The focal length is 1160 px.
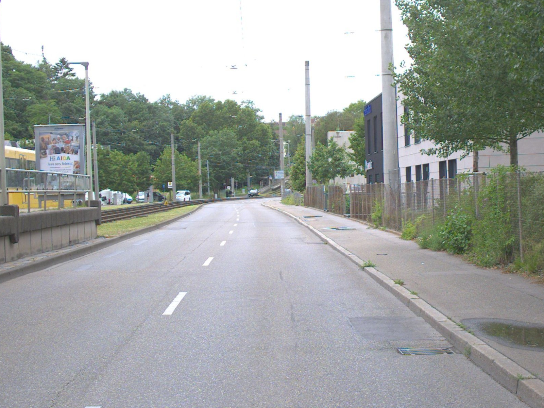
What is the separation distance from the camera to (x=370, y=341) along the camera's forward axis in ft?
38.7

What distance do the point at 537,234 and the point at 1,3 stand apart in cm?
1083

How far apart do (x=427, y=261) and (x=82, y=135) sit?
14.1 m

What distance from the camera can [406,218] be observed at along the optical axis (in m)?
36.9

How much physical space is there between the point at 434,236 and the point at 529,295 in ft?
40.2

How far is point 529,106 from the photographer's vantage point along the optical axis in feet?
74.1

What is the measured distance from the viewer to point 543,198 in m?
18.6

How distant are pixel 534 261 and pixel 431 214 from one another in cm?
1351

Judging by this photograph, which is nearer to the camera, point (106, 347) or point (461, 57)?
point (106, 347)

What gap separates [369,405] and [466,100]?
1646cm

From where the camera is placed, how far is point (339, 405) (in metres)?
8.17

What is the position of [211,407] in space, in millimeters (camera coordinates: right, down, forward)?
(-418, 1402, 8106)

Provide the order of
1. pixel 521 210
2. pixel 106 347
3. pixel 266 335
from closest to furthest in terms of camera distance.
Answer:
pixel 106 347, pixel 266 335, pixel 521 210

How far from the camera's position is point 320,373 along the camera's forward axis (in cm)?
977

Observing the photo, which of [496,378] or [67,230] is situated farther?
[67,230]

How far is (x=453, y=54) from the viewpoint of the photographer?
81.6 feet

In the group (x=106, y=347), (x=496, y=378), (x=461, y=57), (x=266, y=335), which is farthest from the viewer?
(x=461, y=57)

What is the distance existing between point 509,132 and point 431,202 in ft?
13.3

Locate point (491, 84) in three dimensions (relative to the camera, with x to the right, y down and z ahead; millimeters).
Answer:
(4285, -2322, 22736)

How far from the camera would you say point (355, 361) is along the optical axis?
10366 millimetres

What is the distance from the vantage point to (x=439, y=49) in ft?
91.1

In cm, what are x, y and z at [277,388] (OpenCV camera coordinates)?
(4, 140, 890)
